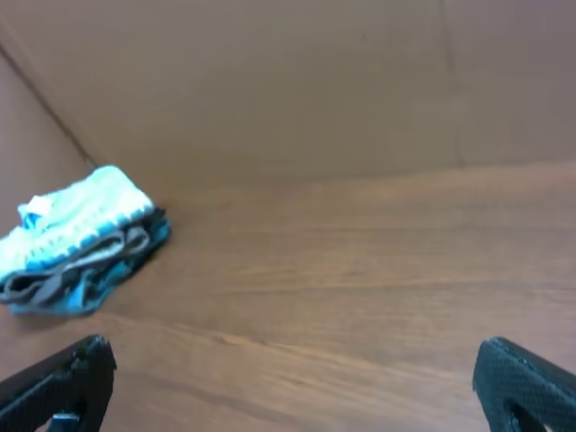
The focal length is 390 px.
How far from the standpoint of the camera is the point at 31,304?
0.598 m

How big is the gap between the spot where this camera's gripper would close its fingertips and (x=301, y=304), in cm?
38.9

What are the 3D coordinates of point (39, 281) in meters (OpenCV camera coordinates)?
(-0.376, 0.099, 0.591)

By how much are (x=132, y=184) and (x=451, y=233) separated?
1.798 ft

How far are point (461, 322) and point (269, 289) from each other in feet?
0.788

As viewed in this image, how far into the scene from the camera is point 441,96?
22.08 inches

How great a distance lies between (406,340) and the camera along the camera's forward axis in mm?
384

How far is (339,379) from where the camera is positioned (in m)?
0.372

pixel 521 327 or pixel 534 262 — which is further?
pixel 534 262

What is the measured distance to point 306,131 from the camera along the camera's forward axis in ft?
2.265

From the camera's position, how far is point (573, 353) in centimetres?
31.9

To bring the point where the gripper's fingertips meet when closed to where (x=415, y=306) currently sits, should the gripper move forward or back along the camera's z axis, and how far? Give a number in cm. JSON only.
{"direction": "forward", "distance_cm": 32.0}

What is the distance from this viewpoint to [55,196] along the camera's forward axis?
714 mm

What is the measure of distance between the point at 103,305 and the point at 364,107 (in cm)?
52.3

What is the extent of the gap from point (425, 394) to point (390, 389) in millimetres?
30

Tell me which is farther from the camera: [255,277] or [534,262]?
[255,277]

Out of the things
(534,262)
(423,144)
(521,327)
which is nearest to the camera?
(521,327)

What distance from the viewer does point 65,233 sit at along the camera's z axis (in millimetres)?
638

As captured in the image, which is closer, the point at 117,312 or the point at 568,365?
the point at 568,365

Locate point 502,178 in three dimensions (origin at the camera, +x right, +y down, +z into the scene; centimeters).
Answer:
(31.1, -5.5, 55.6)

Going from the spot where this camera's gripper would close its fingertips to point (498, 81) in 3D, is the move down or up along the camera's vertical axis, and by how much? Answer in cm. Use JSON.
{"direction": "up", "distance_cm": 21.7}

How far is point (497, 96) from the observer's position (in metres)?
0.529

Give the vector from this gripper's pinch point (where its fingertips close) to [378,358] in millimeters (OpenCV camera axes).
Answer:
(87, 104, 283)

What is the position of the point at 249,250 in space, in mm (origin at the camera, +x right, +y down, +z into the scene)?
(-62, 54, 620)

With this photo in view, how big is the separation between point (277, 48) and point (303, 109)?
0.106 m

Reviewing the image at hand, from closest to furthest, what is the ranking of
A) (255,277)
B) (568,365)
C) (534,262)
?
1. (568,365)
2. (534,262)
3. (255,277)

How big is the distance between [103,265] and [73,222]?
9.6 cm
